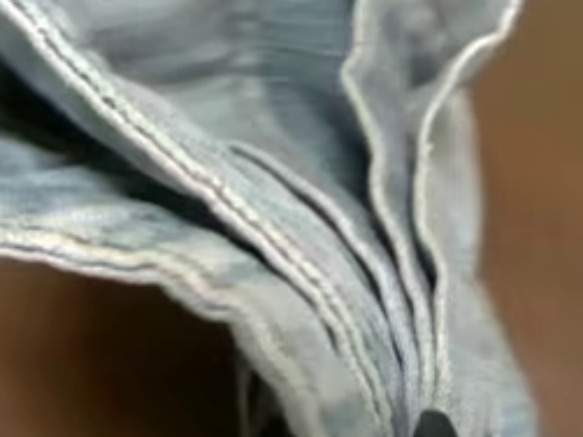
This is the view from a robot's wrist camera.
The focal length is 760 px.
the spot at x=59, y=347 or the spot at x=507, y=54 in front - the spot at x=59, y=347
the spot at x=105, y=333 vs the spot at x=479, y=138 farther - the spot at x=479, y=138
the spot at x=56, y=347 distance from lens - 26 centimetres
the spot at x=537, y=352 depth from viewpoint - 37 centimetres
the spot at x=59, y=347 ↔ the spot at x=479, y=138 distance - 25 centimetres
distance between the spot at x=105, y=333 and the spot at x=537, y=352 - 22 centimetres
